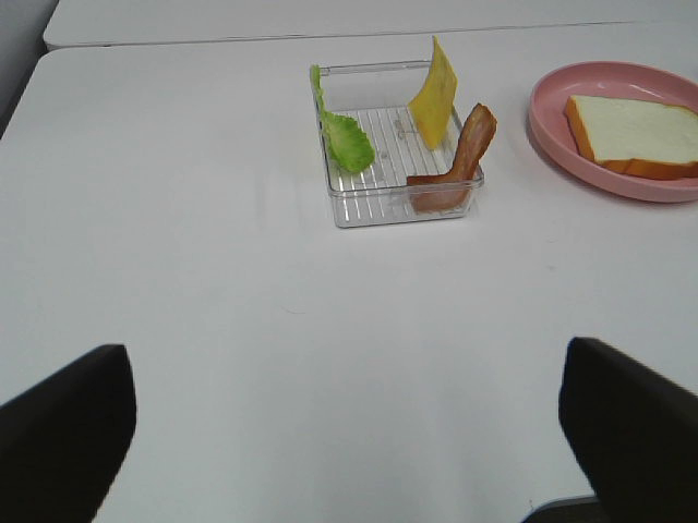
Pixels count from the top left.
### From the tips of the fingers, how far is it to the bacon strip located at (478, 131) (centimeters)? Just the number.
37.7

